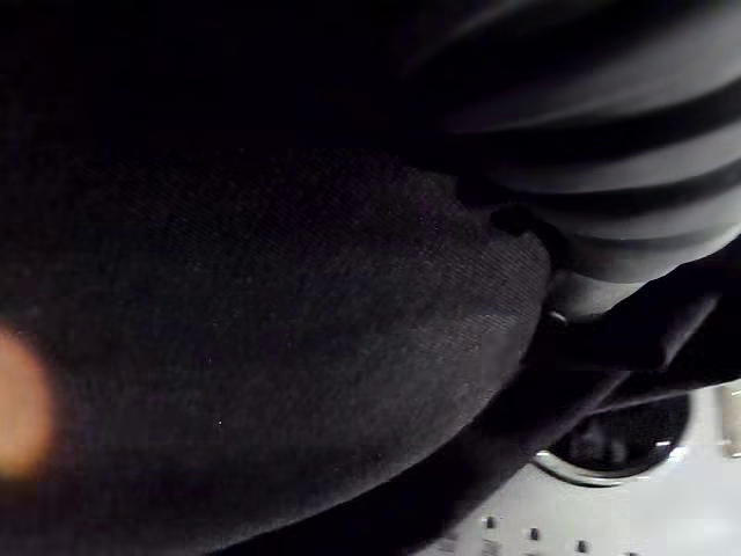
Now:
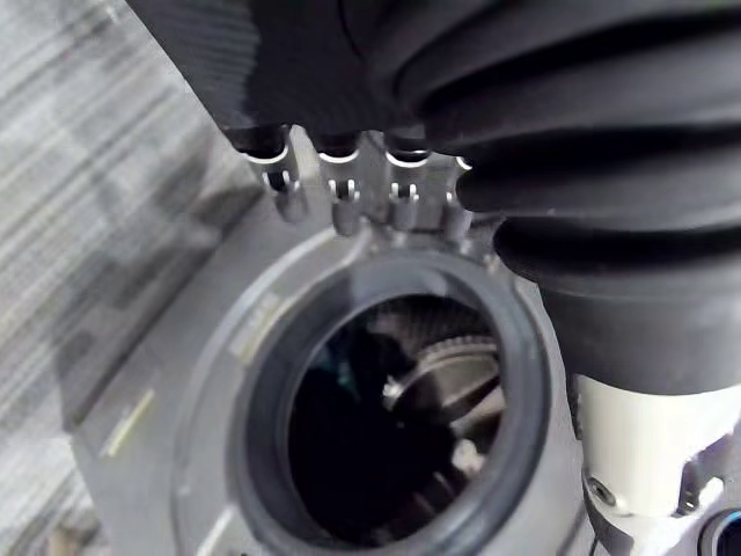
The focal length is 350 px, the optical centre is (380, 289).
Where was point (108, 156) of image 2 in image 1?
out of view
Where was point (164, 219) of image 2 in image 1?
out of view
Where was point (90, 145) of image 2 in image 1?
out of view
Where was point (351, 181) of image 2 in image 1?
moved
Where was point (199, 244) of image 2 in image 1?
out of view
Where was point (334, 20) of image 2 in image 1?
moved
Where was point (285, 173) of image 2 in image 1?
moved
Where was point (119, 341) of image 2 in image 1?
out of view
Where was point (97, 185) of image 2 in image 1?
out of view
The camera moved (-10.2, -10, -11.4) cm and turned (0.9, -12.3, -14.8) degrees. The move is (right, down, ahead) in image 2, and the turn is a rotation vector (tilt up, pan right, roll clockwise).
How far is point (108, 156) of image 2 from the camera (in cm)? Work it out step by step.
In image 1: out of view, so can't triangulate
Depth by eye: about 51.6 cm
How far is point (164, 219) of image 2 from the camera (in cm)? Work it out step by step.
In image 1: out of view, so can't triangulate
Depth by eye: about 59.1 cm
